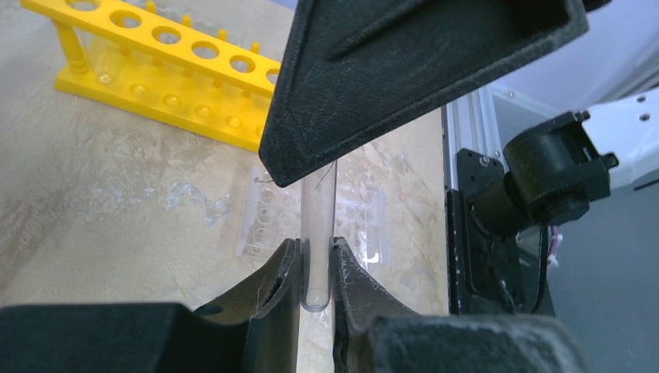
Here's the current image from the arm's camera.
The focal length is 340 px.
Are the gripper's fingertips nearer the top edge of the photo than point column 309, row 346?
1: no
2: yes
2
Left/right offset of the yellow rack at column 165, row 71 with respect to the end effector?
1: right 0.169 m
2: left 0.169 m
2
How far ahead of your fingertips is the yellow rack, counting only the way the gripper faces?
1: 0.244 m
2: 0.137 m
1
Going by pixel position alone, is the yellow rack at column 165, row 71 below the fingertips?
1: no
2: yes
1
